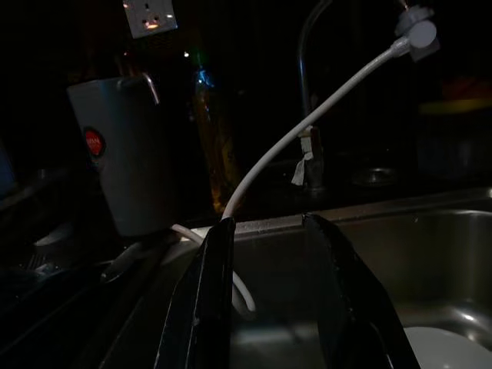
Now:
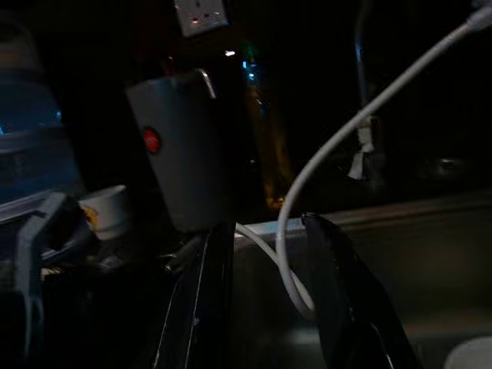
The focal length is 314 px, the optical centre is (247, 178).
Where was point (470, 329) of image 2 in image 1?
hidden
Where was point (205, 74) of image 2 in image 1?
[149, 80]
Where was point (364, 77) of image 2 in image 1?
[306, 89]
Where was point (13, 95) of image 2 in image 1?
out of view
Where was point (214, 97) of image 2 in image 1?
[157, 103]
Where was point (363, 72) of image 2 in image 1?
[305, 85]
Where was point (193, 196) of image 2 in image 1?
[137, 200]
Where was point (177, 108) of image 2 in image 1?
[122, 110]
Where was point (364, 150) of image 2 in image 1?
[305, 158]
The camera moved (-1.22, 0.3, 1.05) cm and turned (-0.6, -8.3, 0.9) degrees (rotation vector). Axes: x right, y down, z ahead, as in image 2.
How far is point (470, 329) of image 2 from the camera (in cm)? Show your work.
In image 1: hidden, so can't triangulate
Estimated depth ≈ 45.0 cm
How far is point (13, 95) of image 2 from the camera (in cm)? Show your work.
In image 1: out of view, so can't triangulate
Estimated depth ≈ 52.1 cm
